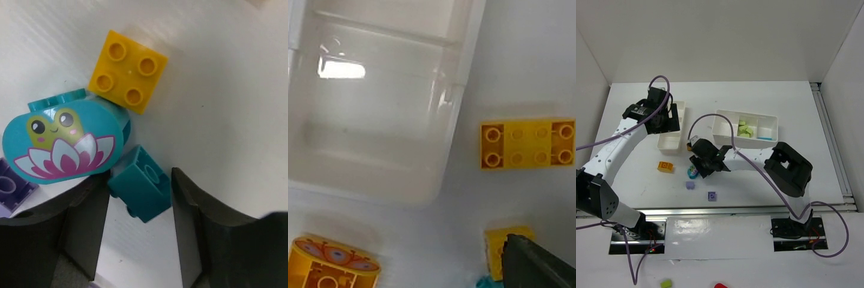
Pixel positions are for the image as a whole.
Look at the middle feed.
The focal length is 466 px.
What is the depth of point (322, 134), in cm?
31.4
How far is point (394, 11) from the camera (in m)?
0.294
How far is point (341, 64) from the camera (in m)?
0.302
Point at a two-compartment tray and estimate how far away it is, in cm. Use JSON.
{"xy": [305, 157], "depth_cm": 30.1}
